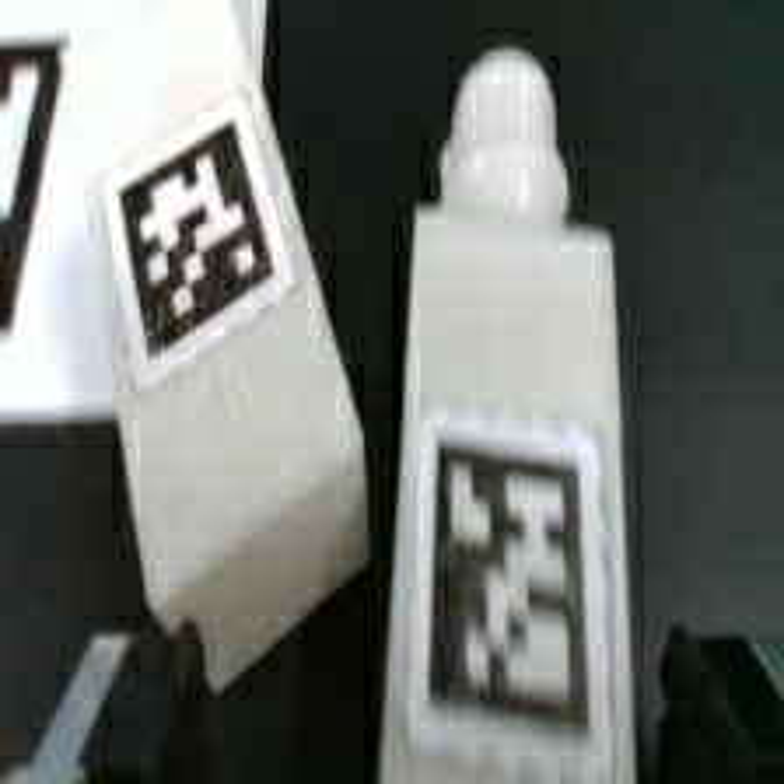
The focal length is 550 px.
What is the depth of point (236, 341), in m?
0.09
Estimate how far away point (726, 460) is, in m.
0.11
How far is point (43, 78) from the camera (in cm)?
13.5
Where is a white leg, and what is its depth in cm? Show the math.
Location: (509, 421)
Edges: (404, 416), (617, 416)
Size in pixels = 617 − 404 = 213 px
Actual size ≈ 2.9 cm
Distance from the camera = focal length × actual size / size in pixels = 550 × 2.9 / 213 = 7.5 cm
